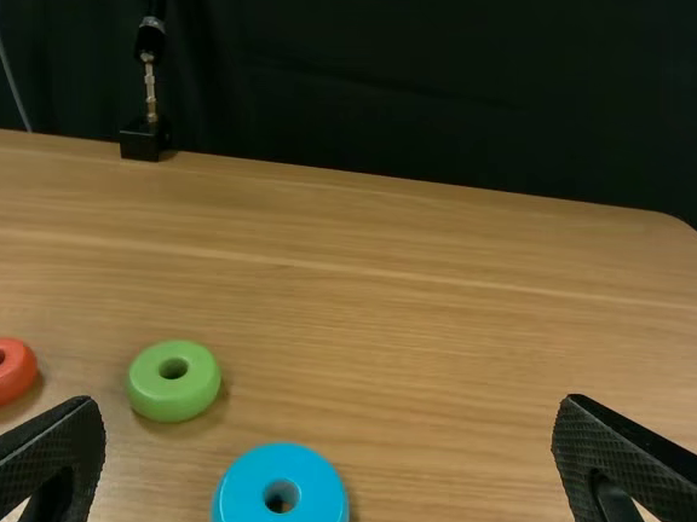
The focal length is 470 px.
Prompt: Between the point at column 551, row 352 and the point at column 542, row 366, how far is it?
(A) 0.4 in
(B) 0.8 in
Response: (B) 0.8 in

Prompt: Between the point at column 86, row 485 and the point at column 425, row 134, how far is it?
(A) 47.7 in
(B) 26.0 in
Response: (B) 26.0 in

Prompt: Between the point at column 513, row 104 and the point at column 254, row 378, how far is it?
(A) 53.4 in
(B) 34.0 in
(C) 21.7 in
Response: (C) 21.7 in

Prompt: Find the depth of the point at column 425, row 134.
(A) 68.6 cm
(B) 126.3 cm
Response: (A) 68.6 cm

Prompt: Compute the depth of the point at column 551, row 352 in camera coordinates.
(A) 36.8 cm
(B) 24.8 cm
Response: (A) 36.8 cm

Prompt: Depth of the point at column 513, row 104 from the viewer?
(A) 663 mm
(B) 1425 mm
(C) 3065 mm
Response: (A) 663 mm

